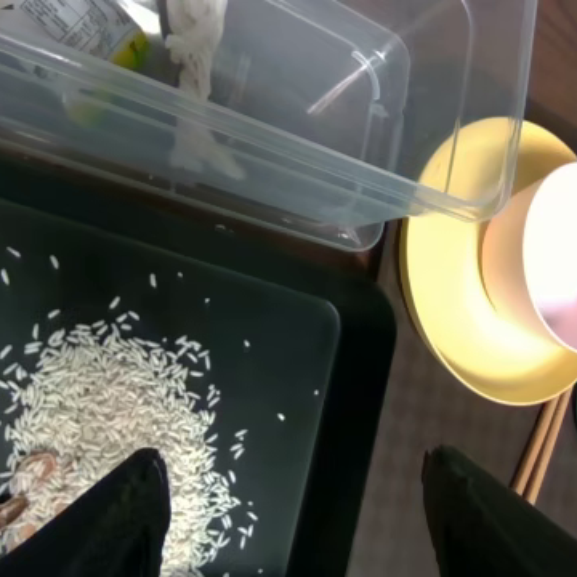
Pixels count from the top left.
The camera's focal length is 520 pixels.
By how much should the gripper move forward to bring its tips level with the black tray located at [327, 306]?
Around 190 mm

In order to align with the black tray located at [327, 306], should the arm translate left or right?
Right

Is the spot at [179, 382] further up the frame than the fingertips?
Yes

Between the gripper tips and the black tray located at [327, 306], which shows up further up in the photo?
The black tray located at [327, 306]

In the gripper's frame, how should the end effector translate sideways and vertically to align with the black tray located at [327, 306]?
21 mm right / 66 mm down

